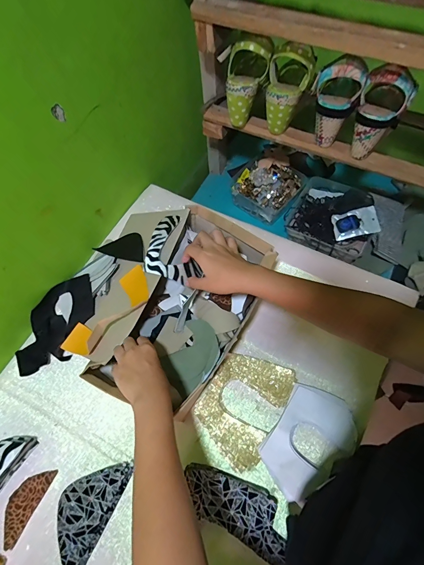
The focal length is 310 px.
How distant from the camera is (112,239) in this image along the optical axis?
68.6cm

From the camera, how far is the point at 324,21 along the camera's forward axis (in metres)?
0.48

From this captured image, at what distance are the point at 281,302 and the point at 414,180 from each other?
39.8 centimetres

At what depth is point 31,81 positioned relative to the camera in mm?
431

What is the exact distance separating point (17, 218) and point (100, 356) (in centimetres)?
25.7

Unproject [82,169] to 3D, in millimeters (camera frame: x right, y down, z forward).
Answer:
(-226, -198, 546)

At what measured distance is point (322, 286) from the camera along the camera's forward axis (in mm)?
426

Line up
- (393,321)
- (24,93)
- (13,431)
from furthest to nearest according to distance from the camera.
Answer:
(13,431), (24,93), (393,321)

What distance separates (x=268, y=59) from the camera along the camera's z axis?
58.1 centimetres

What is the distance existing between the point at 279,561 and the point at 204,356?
0.30 metres

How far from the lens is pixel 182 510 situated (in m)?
0.30

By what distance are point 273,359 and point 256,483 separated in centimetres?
19.6

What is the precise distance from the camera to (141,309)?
52.7 cm

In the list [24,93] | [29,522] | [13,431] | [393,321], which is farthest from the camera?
[13,431]

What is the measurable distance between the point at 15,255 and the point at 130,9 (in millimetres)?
447

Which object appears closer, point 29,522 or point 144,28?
point 29,522

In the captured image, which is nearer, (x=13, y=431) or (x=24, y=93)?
(x=24, y=93)

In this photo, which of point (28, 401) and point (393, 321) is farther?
point (28, 401)

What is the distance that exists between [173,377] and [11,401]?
29.6 centimetres

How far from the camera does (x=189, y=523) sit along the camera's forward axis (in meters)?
0.30

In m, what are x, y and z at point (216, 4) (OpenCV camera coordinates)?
(0.007, -0.459, 0.516)

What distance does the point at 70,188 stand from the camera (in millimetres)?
552

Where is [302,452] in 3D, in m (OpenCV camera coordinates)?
(0.146, 0.275, 0.507)
